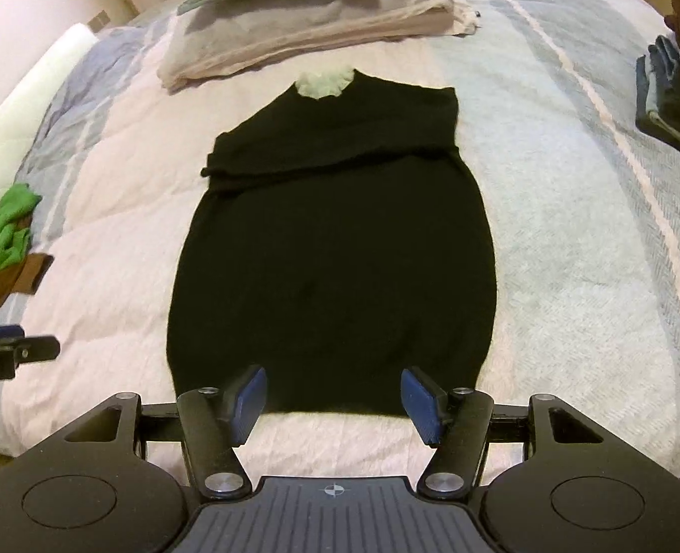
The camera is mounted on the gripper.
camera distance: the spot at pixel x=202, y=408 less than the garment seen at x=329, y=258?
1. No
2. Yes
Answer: 2.
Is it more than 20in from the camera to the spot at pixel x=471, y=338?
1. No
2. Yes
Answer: 1.
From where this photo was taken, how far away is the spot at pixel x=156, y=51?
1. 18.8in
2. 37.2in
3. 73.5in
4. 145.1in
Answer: 2.
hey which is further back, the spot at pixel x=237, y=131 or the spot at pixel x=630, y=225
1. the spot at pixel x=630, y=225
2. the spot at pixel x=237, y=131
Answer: 2.
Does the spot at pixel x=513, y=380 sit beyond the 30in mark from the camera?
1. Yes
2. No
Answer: 2.
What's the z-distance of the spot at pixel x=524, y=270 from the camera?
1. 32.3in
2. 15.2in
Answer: 2.
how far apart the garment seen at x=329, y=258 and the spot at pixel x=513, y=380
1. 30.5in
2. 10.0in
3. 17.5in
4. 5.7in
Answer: 2.
